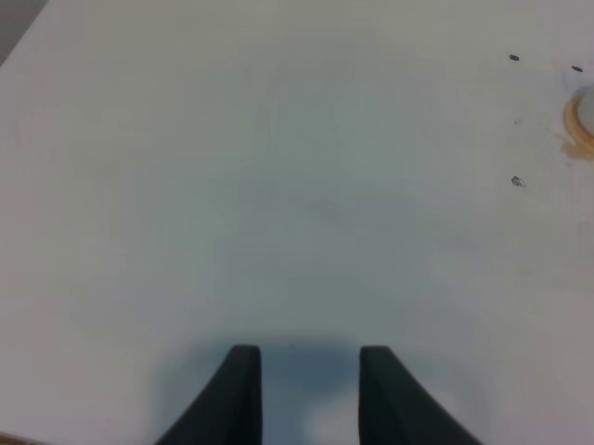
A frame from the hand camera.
<question>Tell me the distance from the viewpoint to pixel [340, 85]. Reply in plain English.</question>
<answer>Roughly 45.9 cm from the viewpoint.</answer>
<question>Let me know the depth of pixel [412, 371]. Reply in plain English.</question>
<answer>Roughly 33.3 cm.</answer>
<question>Camera-to-pixel [148, 399] range? Reply in plain English.</question>
<answer>The depth is 31.6 cm.</answer>
<question>If I drew a straight line from pixel [412, 371] to pixel [355, 223], how long would it be? Reply in plain English.</question>
<answer>I get 10.6 cm.</answer>
<question>Quick sanity check: pixel [214, 155] more than 30 cm out from the camera? Reply YES or NO.</question>
<answer>YES</answer>
<question>What depth would a depth sensor at the camera report for pixel [198, 198]? Reply in plain English.</question>
<answer>Pixel [198, 198] sits about 38.9 cm away.</answer>
<question>Give me the range from the camera to pixel [355, 223]. Reply in plain English.</question>
<answer>Approximately 38.5 cm.</answer>
